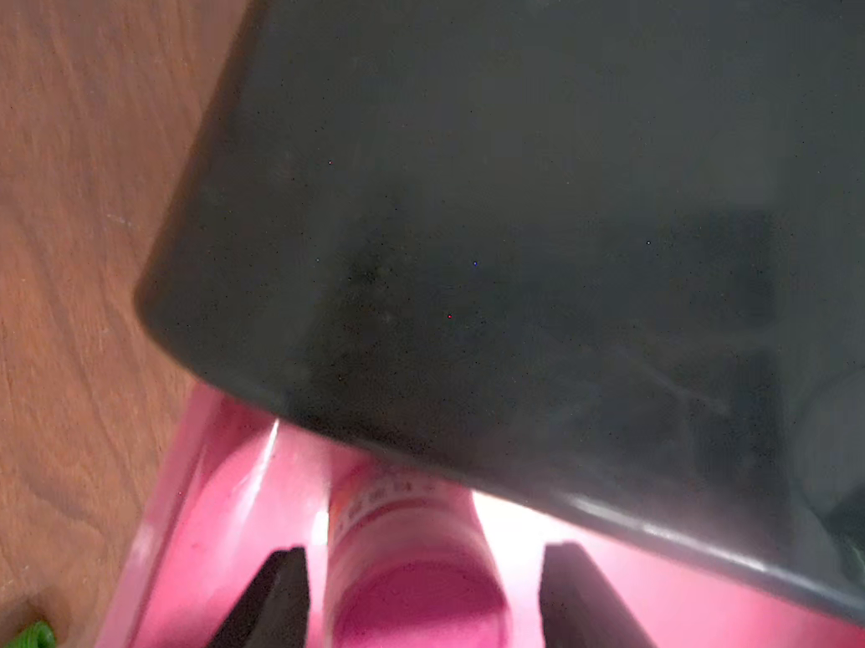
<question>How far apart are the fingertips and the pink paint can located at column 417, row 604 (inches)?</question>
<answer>approximately 0.4 inches</answer>
